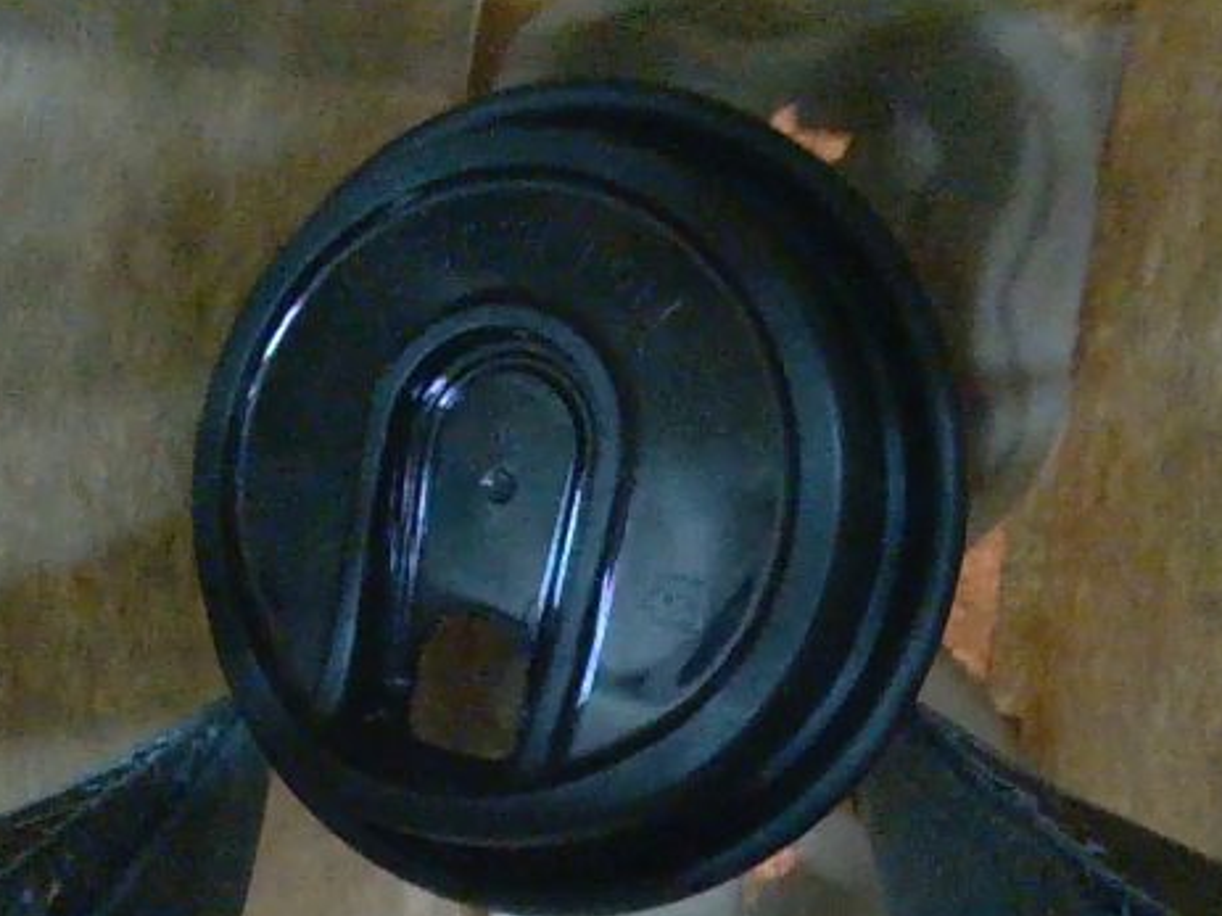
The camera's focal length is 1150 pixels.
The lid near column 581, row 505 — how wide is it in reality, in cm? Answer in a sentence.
The lid near column 581, row 505 is approximately 8.1 centimetres in width.
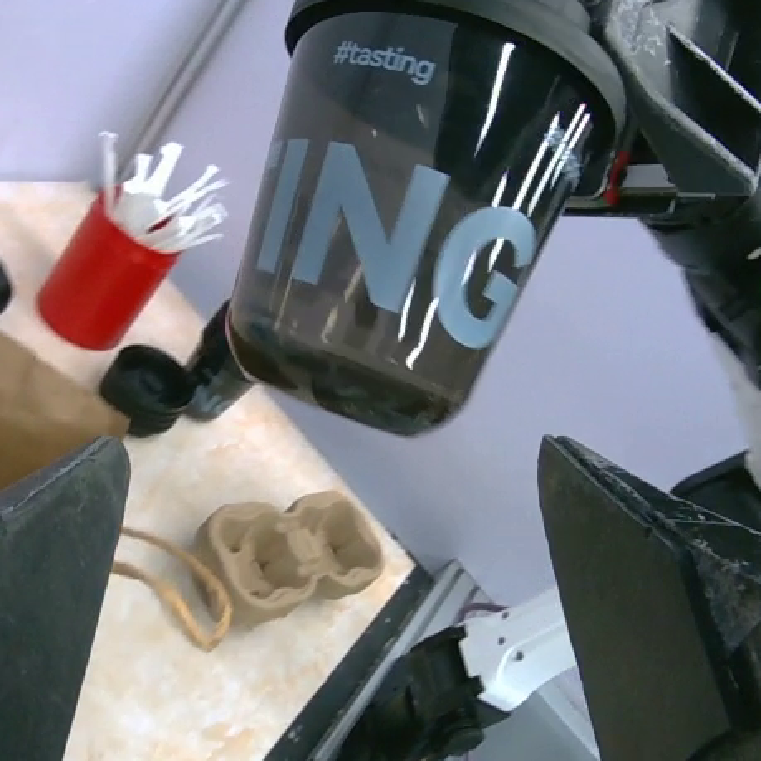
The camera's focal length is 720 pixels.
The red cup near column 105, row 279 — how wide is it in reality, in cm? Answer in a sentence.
The red cup near column 105, row 279 is approximately 9.9 centimetres in width.
